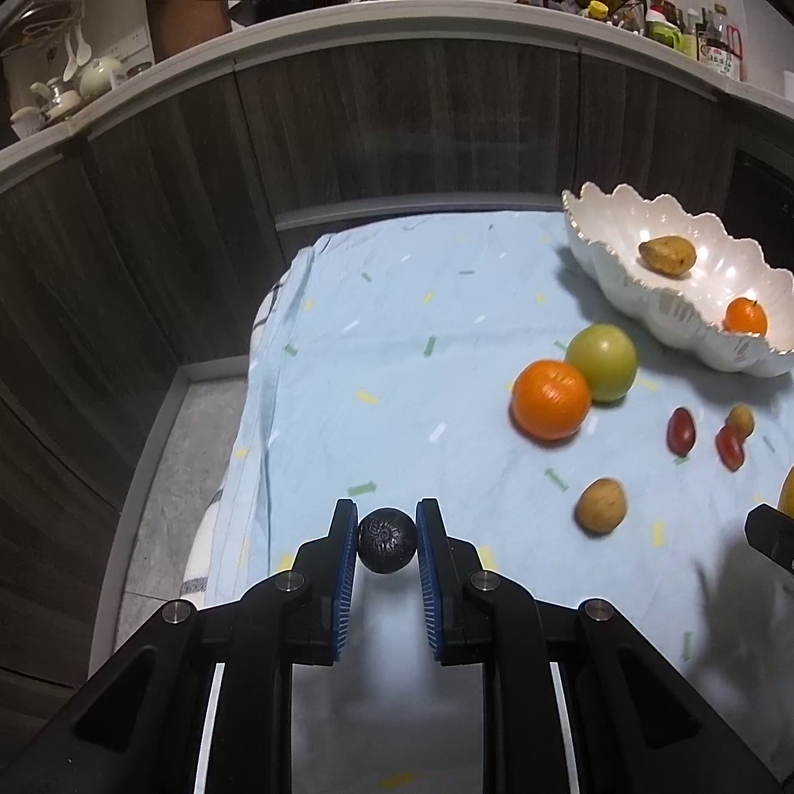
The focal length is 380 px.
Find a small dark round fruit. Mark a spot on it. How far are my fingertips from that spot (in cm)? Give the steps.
Where the fingertips would meet: at (385, 513), depth ≈ 13.1 cm
Small dark round fruit: at (388, 533), depth ≈ 10.7 cm
Forward = object depth - fingertip depth = 10.7 - 13.1 = -2.4 cm
Right of the fingertips ≈ 0.1 cm
Down from the fingertips ≈ 0.0 cm
Distance = √(forward² + right² + down²) = √((-2.4)² + 0.1² + 0.0²) = 2.4 cm
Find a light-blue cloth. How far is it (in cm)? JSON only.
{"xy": [402, 329], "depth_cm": 26.4}
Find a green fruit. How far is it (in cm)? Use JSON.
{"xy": [602, 351], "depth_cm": 18.7}
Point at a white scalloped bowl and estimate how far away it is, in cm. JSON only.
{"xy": [683, 309], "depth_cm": 17.1}
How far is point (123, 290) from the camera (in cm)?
65.8
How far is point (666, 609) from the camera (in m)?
0.124
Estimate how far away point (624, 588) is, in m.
0.137
